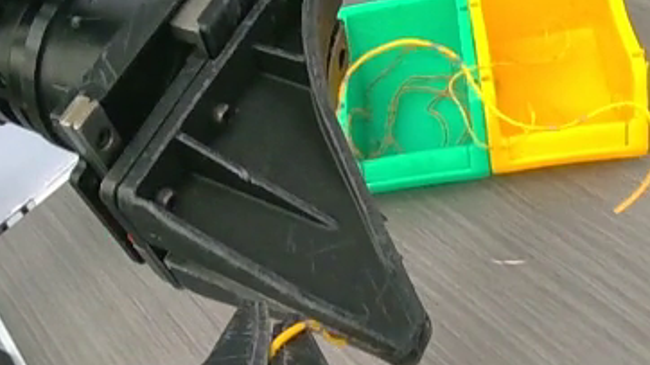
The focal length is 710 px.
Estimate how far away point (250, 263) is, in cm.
17.7
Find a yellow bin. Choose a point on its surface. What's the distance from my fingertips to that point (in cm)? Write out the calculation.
Where the fingertips would meet: pixel (269, 325), depth: about 14.9 cm
Yellow bin: pixel (561, 60), depth: about 64.7 cm
Ahead = object depth - fingertip depth = 64.7 - 14.9 = 49.8 cm
Right of the fingertips: about 26.0 cm
Down from the fingertips: about -18.4 cm
Distance = sqrt(ahead^2 + right^2 + down^2) = sqrt(49.8^2 + 26.0^2 + (-18.4)^2) = 59.1 cm
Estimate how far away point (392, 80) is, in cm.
69.0
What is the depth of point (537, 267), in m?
0.56
